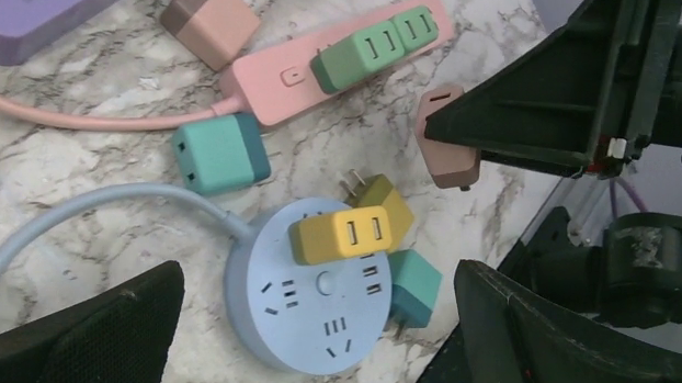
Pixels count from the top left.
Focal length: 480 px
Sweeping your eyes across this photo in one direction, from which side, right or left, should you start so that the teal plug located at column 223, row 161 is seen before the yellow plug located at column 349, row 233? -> left
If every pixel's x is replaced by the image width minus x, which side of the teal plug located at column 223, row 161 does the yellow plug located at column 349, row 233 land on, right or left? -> left
